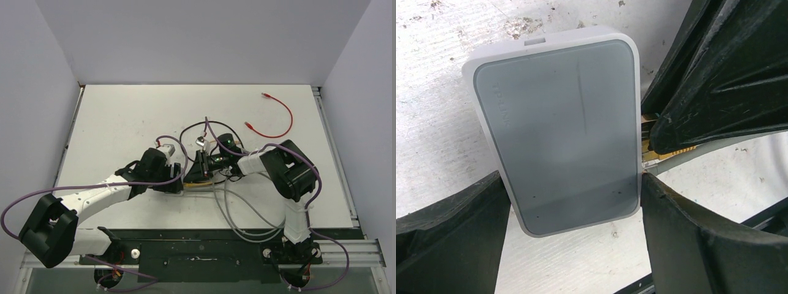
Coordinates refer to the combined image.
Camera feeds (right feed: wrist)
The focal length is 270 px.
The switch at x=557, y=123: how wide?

About 6.8 cm.

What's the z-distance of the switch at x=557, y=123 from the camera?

Maybe 11.9 cm.

